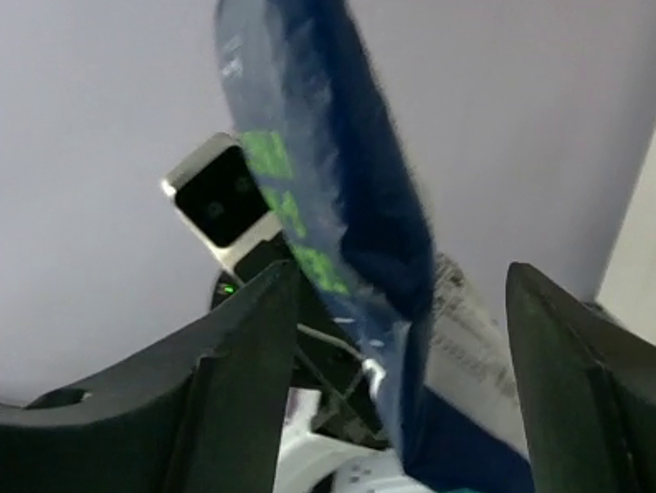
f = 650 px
<question>Please check if the fingers are aligned to the bag located at (321, 171) within 4cm. (Y/N)</question>
<answer>Y</answer>
<question>How far ahead of your fingertips is the bag located at (321, 171), counting only the way the gripper faces? In centimeters, please. Number only.</question>
<answer>1.1</answer>
